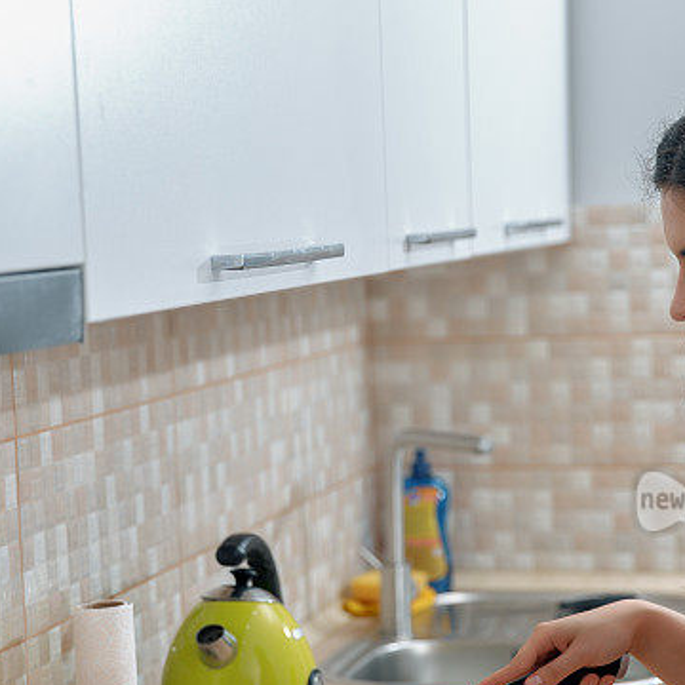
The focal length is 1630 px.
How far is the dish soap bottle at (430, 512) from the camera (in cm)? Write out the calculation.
Opposite edges: (424, 449), (429, 585)
Real size ≈ 25.3 cm
Size in the image = √((429 - 424)² + (585 - 449)²) = 136 px
Depth = focal length · real size / size in the image = 1630 · 25.3 / 136 = 303.2 cm
